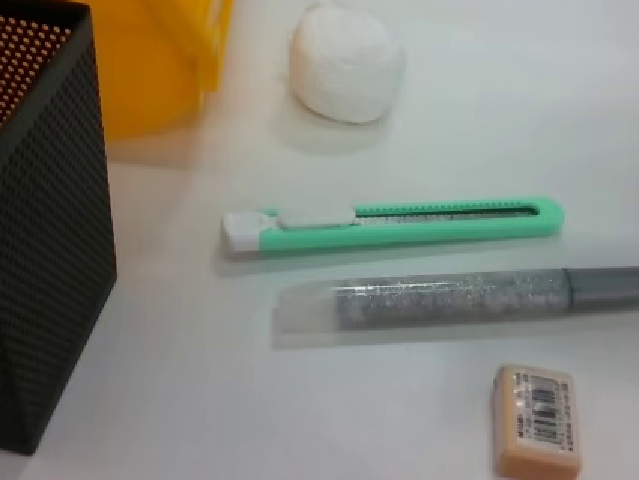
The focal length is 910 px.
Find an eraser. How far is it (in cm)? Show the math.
Location: (534, 404)
Endpoints: (493, 426), (576, 426)
Size in the image = 576 - 493 = 83 px
Real size ~ 2.3 cm
Distance = focal length * real size / size in the image = 910 * 2.3 / 83 = 25.2 cm
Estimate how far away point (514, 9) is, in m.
0.458
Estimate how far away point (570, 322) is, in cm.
31.4
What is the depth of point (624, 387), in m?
0.296
